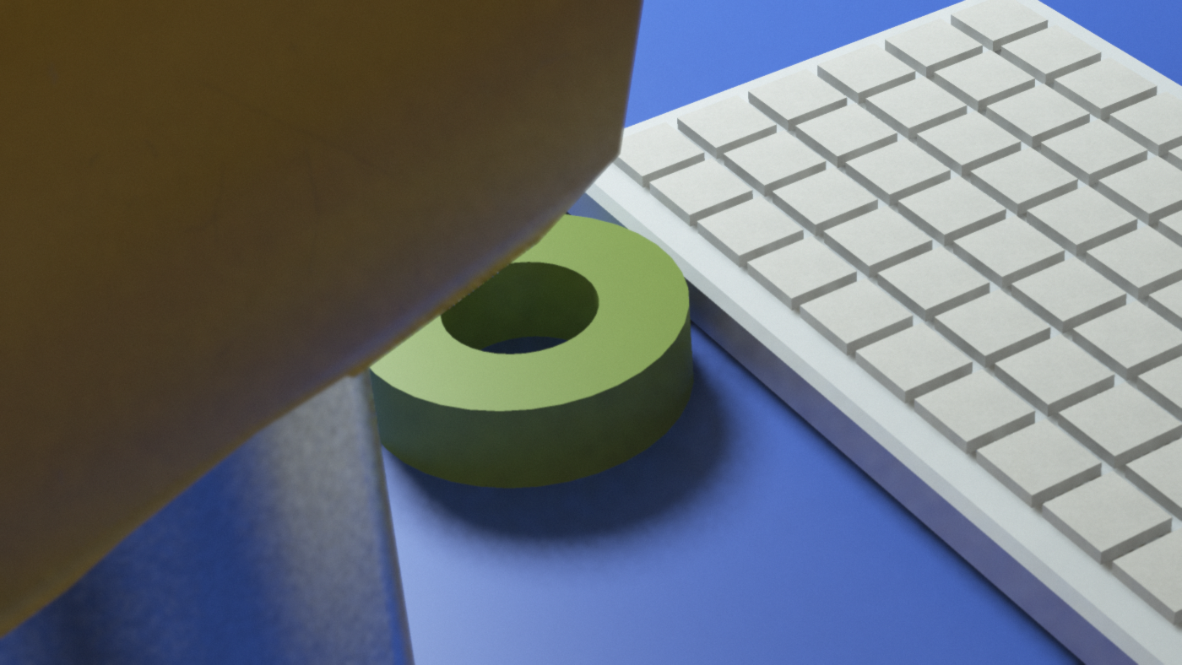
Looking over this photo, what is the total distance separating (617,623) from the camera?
1.527 ft

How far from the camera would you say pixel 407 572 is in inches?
18.93

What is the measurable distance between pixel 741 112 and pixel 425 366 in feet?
0.37

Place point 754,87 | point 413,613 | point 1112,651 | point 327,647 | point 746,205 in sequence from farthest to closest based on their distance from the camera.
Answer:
point 754,87 → point 746,205 → point 413,613 → point 1112,651 → point 327,647

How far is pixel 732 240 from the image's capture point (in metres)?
0.53

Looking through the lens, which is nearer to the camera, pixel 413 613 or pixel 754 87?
pixel 413 613

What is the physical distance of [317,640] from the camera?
0.27m

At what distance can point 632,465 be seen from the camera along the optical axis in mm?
502

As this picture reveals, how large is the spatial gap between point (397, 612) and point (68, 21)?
0.11 metres

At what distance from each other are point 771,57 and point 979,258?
0.12 meters

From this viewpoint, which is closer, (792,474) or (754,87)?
(792,474)

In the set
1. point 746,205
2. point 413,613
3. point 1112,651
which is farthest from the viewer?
point 746,205

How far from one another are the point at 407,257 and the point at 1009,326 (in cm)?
27.1

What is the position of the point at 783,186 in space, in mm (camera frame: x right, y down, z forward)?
(41, -31, 552)

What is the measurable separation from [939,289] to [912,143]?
5.5 centimetres

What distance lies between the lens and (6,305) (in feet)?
0.68

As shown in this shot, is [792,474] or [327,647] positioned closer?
[327,647]

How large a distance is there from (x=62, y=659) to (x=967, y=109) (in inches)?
14.05

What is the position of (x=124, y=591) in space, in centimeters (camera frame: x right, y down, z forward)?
(-4.6, 2.5, 25.1)

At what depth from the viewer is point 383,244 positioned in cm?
24.4

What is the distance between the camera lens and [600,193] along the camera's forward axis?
55.7 cm

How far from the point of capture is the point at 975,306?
507 mm

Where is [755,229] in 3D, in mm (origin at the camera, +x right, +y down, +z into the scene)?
(34, -22, 535)
